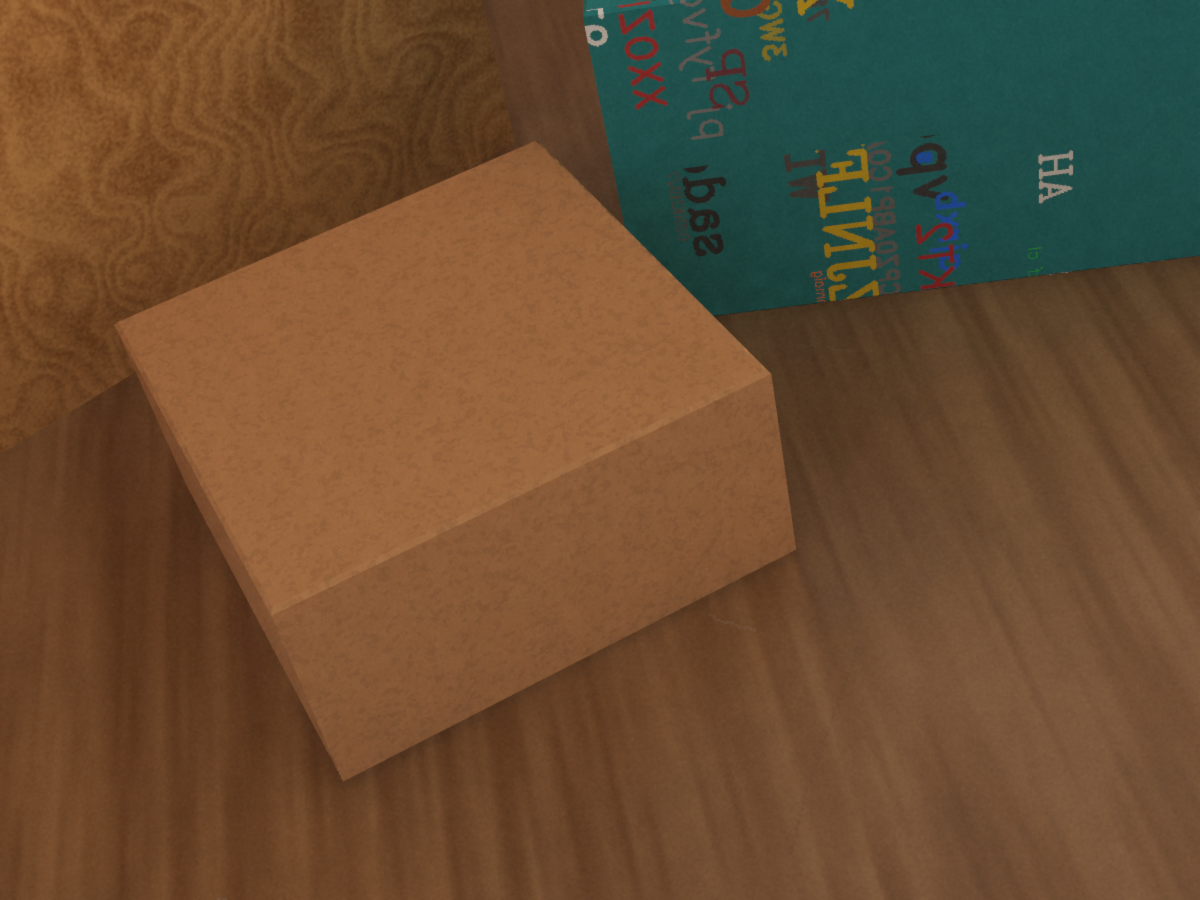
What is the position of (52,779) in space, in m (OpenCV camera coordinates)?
(-0.097, 0.058, 0.327)

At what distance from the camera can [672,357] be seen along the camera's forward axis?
31.3 cm

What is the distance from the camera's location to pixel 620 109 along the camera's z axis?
0.35 metres

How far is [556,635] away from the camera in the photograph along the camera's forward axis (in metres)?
0.32

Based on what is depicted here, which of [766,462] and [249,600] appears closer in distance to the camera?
[766,462]

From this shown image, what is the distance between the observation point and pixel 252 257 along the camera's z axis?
41.6cm

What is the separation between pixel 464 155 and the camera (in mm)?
443

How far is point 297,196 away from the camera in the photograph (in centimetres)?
41.7

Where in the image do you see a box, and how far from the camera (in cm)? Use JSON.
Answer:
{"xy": [463, 447], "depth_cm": 30.5}

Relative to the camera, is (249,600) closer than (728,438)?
No

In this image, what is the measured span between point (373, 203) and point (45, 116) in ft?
0.28

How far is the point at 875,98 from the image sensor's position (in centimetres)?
35.2

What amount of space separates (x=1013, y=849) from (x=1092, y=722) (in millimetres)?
28

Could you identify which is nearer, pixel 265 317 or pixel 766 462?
pixel 766 462

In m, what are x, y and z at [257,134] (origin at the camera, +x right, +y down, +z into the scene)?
(-0.074, -0.069, 0.402)

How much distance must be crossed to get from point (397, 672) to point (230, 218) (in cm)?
14.3

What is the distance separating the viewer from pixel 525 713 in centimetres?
31.9

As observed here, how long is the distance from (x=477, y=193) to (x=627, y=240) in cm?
3.7
